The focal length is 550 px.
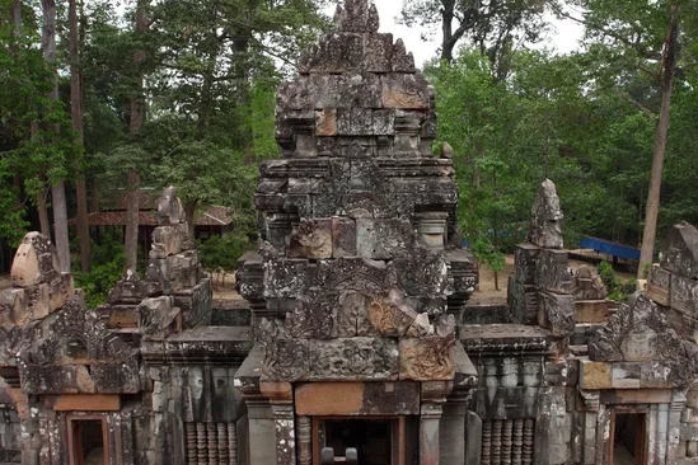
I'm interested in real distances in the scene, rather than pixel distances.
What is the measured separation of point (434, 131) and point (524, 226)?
45.3 feet

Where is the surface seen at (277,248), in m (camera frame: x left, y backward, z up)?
(0.88, -6.78, -0.20)

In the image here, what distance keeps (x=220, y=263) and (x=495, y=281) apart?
1078 cm

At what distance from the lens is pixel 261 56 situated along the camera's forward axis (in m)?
18.5

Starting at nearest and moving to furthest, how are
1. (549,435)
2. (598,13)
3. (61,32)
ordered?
(549,435)
(598,13)
(61,32)

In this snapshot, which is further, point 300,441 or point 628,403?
point 628,403

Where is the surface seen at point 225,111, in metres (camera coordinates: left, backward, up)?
(4.36, -19.54, 4.29)

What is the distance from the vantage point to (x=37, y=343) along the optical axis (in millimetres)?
6928

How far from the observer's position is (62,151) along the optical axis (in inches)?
669

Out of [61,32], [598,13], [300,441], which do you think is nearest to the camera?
[300,441]

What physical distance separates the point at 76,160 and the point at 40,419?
1261 cm

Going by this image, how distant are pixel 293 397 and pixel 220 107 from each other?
628 inches

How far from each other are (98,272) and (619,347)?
17756mm

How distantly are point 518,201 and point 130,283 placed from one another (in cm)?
1361

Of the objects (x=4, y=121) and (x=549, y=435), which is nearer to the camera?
(x=549, y=435)

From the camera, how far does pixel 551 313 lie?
703 cm

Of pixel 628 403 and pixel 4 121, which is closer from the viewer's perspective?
pixel 628 403

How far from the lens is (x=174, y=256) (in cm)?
829

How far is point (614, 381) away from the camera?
22.5 feet

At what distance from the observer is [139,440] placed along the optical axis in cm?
719

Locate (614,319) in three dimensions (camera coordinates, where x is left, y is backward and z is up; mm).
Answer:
(-3318, -6847, -1088)

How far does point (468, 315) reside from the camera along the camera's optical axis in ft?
29.6

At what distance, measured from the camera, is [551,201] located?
25.7 feet
